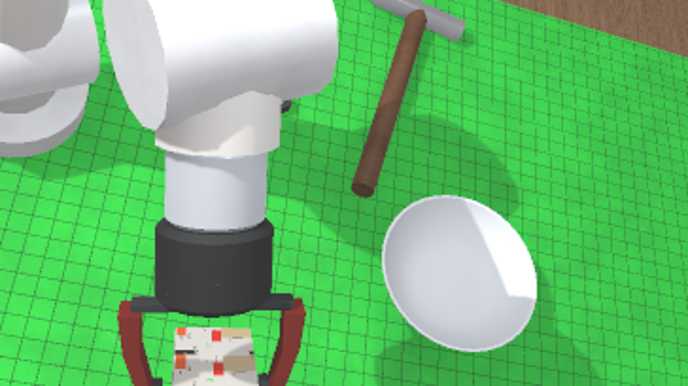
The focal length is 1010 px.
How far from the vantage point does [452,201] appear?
3.390 feet

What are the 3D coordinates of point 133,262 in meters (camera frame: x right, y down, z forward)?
(-0.189, 0.062, 0.942)

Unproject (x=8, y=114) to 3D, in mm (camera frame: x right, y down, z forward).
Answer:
(-298, -71, 934)

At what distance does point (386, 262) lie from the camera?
985 millimetres

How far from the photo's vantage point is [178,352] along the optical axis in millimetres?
739

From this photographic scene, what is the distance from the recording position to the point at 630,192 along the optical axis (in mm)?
1166

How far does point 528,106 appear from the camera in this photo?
3.867ft

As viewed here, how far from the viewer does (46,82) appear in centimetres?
88.6

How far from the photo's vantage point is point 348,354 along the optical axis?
96.3 cm

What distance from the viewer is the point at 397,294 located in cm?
99.0

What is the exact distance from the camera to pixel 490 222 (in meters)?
1.043

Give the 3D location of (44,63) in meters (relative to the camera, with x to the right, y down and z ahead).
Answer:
(-0.249, -0.109, 0.869)
